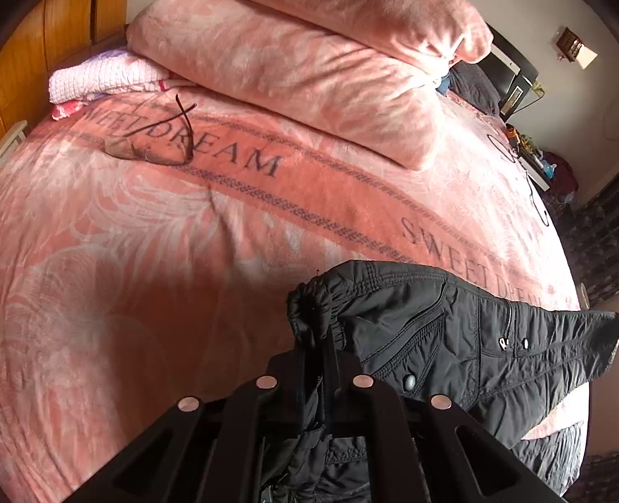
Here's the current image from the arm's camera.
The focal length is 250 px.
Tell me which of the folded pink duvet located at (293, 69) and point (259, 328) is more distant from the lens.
folded pink duvet located at (293, 69)

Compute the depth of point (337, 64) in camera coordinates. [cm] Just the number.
29.4

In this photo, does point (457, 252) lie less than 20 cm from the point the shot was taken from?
no

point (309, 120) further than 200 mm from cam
yes

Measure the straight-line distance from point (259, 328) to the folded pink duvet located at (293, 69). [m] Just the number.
0.345

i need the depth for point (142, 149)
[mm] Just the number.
261

